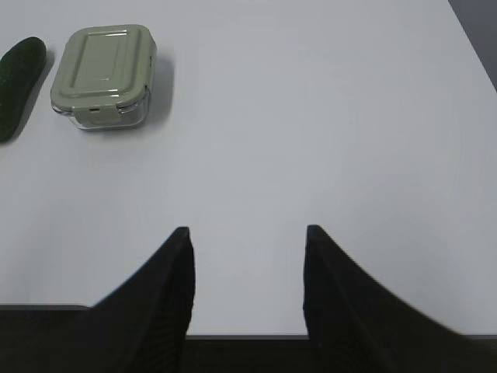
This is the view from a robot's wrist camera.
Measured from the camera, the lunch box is 417 mm away.
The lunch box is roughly 103 mm across.
